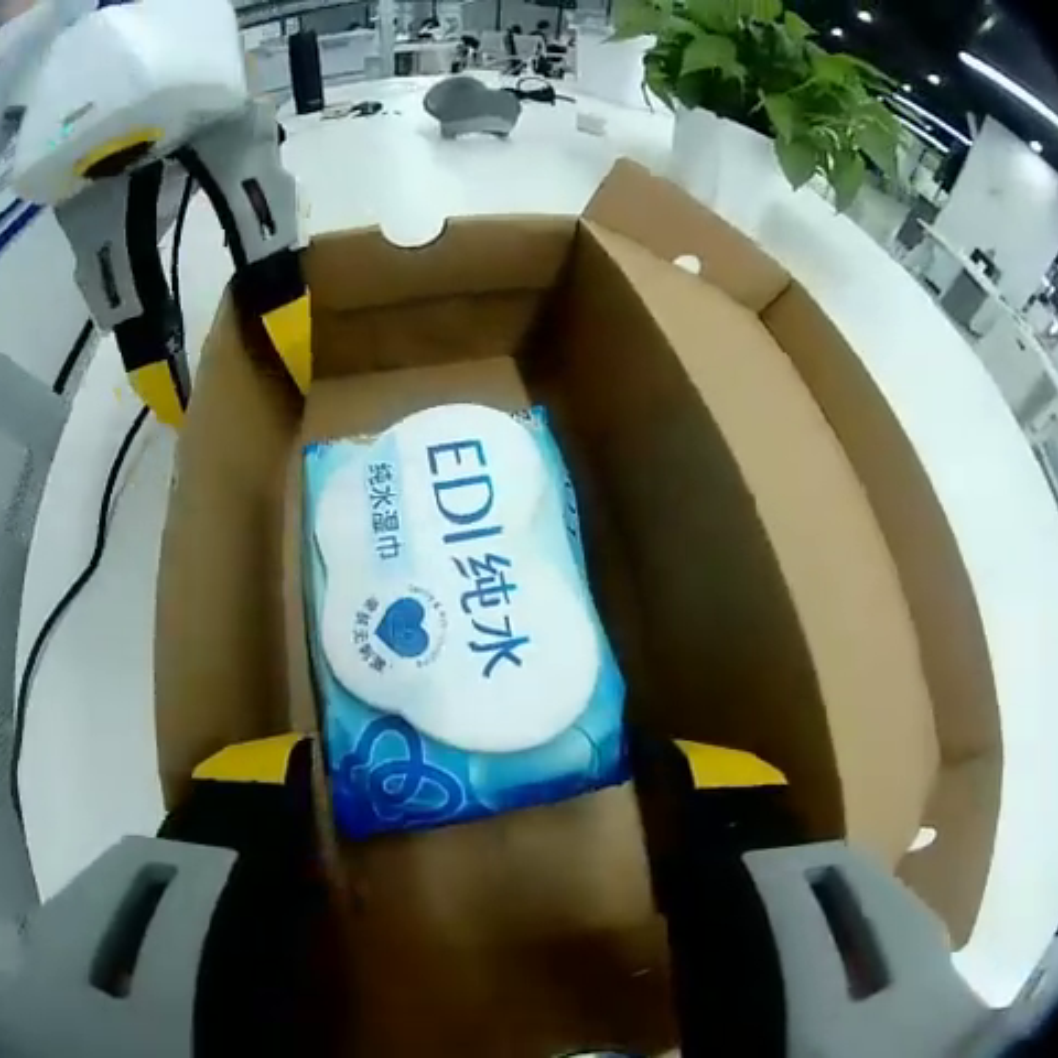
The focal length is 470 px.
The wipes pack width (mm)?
78 millimetres.
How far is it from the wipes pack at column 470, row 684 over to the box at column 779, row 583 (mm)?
84 millimetres.
